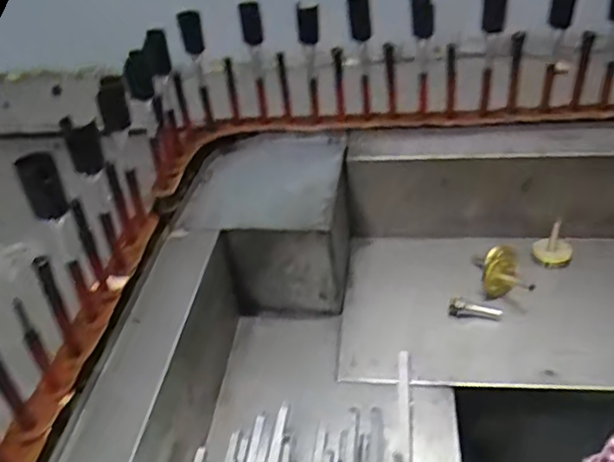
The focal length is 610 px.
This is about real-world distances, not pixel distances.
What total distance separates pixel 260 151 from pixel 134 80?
1.039ft

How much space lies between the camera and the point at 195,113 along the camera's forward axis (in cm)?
110.3

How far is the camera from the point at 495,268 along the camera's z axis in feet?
3.337

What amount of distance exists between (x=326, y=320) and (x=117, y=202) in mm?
387

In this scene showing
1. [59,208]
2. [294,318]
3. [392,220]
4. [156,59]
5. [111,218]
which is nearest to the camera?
[59,208]

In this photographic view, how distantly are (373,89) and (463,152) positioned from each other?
19.3 centimetres

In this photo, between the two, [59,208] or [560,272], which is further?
[560,272]

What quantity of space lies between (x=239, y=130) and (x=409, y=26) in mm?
352

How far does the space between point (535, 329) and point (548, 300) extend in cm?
6.3

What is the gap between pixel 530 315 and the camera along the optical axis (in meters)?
0.986

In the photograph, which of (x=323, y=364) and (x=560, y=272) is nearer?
(x=323, y=364)

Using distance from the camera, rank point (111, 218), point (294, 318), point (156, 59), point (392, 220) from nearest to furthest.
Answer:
point (111, 218) < point (156, 59) < point (294, 318) < point (392, 220)

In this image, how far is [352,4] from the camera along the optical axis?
963mm

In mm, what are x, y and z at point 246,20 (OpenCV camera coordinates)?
(-102, -353, 1025)

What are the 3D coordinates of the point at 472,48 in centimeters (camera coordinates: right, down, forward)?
(31.5, -34.6, 116.2)

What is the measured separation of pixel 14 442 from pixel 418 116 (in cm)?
80.0

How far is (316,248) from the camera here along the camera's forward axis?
3.075ft

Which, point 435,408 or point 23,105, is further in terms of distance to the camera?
point 23,105

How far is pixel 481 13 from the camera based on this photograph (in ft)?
3.181

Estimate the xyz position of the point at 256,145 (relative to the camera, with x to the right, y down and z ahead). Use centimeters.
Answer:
(-9.4, -15.9, 114.3)

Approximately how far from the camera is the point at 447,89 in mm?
1069

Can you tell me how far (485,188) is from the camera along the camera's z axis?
3.550 ft

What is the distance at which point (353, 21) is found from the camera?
3.230ft
